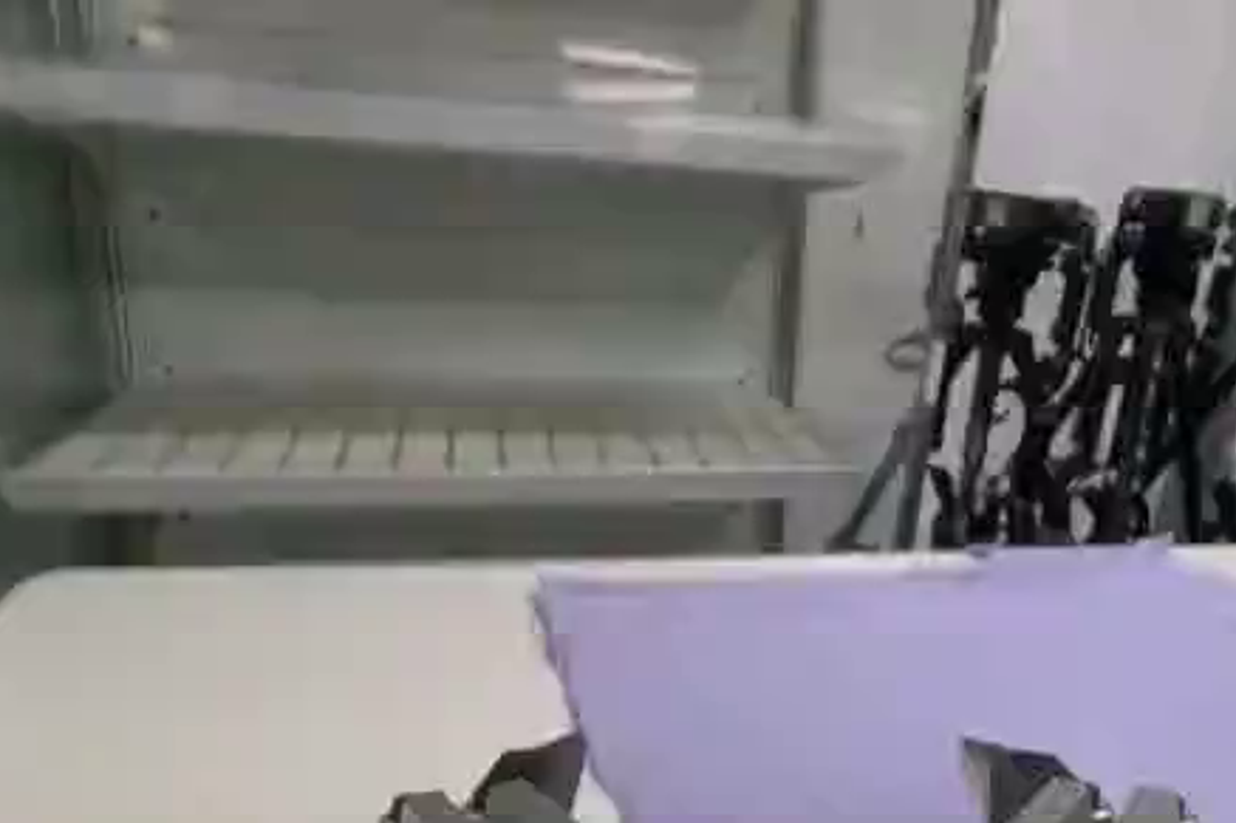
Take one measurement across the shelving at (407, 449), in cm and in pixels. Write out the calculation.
Real size ≈ 87.3 cm
Opposite edges: (49, 449), (824, 449)
Size in the image = 824 - 49 = 775 px
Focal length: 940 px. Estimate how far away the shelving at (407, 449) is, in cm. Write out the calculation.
Distance = focal length × real size / size in the image = 940 × 87.3 / 775 = 105.9 cm
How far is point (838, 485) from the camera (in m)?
1.120
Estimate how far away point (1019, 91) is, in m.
1.617
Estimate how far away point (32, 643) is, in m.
0.516
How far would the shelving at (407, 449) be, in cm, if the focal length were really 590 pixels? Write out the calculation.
Distance = focal length × real size / size in the image = 590 × 87.3 / 775 = 66.5 cm
